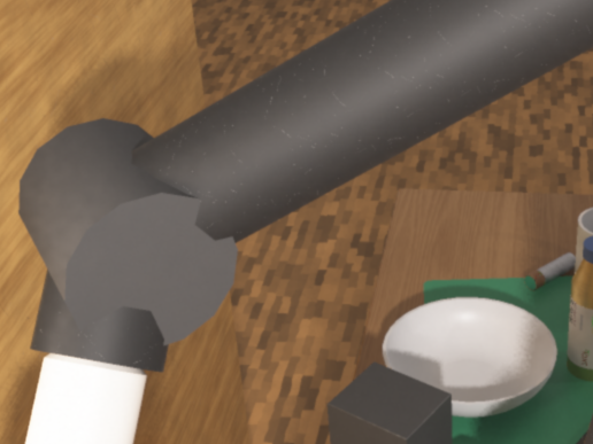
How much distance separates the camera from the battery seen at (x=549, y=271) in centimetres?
Approximately 119 cm

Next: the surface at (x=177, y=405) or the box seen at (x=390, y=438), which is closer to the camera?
The box seen at (x=390, y=438)

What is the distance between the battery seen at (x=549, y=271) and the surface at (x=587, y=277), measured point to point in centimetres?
Approximately 19 cm

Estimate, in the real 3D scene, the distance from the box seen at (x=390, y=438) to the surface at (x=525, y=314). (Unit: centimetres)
Approximately 26 cm

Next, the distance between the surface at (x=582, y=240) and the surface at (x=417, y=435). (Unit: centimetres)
Approximately 36 cm

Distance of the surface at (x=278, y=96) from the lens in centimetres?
Approximately 55 cm

